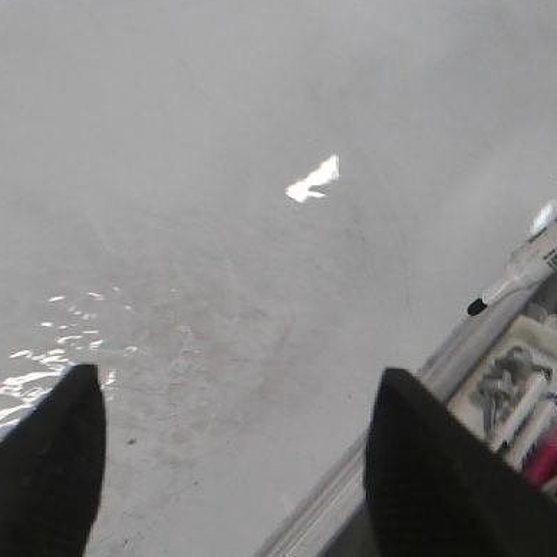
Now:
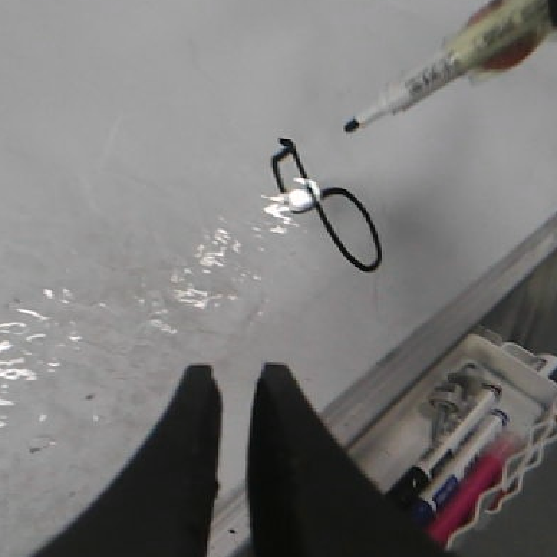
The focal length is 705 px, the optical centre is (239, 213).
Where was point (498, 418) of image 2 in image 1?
[552, 402]
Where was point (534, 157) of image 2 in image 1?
[555, 133]
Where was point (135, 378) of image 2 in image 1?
[174, 416]
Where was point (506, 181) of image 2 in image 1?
[528, 162]
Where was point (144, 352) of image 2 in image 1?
[179, 388]
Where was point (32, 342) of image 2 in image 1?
hidden
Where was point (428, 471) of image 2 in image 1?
hidden
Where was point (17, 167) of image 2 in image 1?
[32, 220]
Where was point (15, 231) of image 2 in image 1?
[36, 285]
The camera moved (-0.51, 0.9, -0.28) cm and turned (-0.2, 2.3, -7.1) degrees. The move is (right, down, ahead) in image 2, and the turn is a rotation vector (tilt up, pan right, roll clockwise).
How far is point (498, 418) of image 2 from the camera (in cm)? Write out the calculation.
Same point in image 1: (552, 402)
Lens distortion: small
With the camera's turn undone = (552, 402) rotated by (0.2, -2.3, 7.1) degrees = (494, 431)
Parallax in y = 431 - 418 = 13 px
Pixels from centre = 431 - 213 = 218 px
Depth = (focal length * move down - pixels from centre * move ahead) / parallax = (705 * 0.9 - 218 * (-0.28)) / 13 = (634.5 - (-61.04)) / 13 = 695.54 / 13 = 53.5 cm
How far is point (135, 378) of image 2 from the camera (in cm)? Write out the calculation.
Same point in image 1: (174, 416)
Lens distortion: small
With the camera's turn undone = (174, 416) rotated by (0.2, -2.3, 7.1) degrees = (121, 403)
Parallax in y = 403 - 378 = 25 px
Pixels from centre = 403 - 213 = 190 px
Depth = (focal length * move down - pixels from centre * move ahead) / parallax = (705 * 0.9 - 190 * (-0.28)) / 25 = (634.5 - (-53.2)) / 25 = 687.7 / 25 = 27.5 cm
